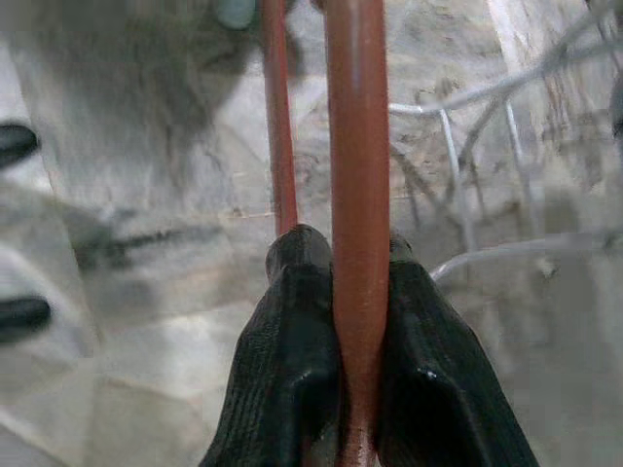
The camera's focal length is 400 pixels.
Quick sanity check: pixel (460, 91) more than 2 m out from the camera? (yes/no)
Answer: No.
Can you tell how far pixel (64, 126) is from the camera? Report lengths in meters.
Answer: In camera coordinates, pixel (64, 126) has a depth of 0.694 m.
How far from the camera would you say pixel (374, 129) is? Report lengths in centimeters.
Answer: In this image, the depth of pixel (374, 129) is roughly 6.1 cm.
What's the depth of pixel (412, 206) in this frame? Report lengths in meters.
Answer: The z-distance from the camera to pixel (412, 206) is 0.949 m.
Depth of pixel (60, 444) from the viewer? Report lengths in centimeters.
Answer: Along the camera's viewing axis, pixel (60, 444) is 63.6 cm out.
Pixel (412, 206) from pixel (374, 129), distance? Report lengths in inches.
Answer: The estimated distance from pixel (374, 129) to pixel (412, 206) is 36.2 in.
